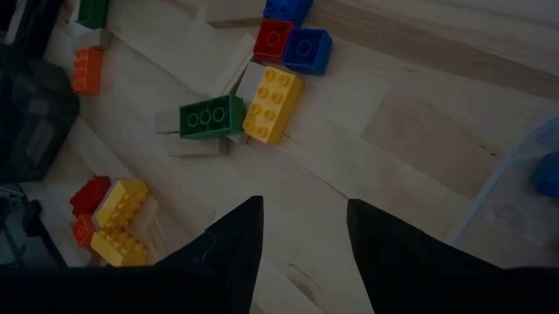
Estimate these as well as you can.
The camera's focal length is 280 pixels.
Turned a quarter turn counterclockwise, would the green brick at [212, 118] sit above the blue brick at [309, 42] in the picture?
A: no
B: yes
Answer:
A
If the wrist camera were aimed at the green brick at [212, 118], which way should it pan to aim at the blue brick at [309, 42], left or right?
A: left
B: right
Answer:
B
